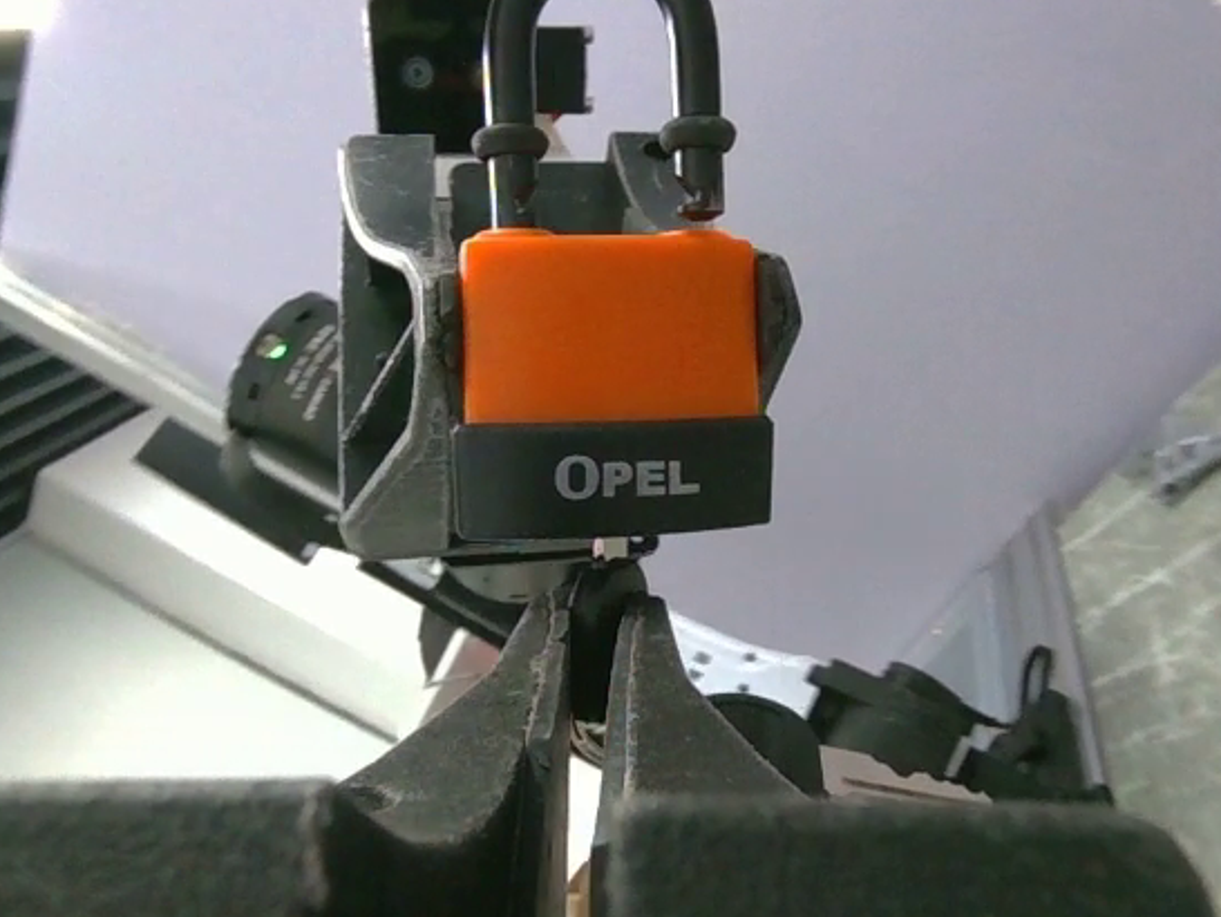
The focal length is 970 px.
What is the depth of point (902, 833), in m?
0.032
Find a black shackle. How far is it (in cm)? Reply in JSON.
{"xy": [698, 135], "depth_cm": 13.7}
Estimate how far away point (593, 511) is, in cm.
13.0
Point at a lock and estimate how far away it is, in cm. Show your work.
Position in the image: (613, 437)
Edge pixels: (459, 249), (754, 249)
Size in the image = 754 - 459 = 295 px
Actual size ≈ 4.0 cm
Depth = focal length · actual size / size in the image = 970 · 4.0 / 295 = 13.2 cm
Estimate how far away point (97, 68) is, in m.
0.735
